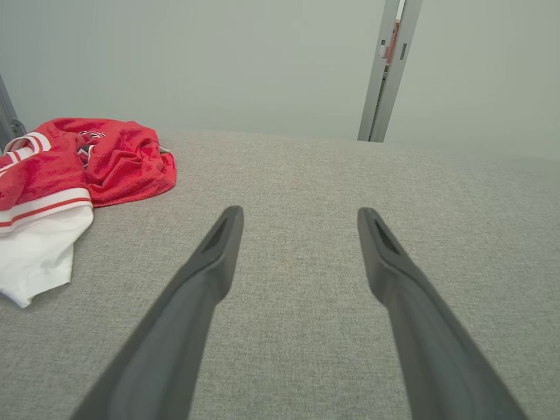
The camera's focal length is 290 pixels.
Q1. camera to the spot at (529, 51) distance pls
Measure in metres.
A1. 0.617 m

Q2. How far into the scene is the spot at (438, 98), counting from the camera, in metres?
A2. 0.700 m

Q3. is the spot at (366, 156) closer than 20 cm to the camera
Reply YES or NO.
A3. NO

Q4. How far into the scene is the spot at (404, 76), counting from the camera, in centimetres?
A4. 67.8 cm

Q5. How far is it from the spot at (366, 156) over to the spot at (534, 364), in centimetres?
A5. 29.9 cm

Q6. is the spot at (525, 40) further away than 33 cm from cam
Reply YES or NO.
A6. YES

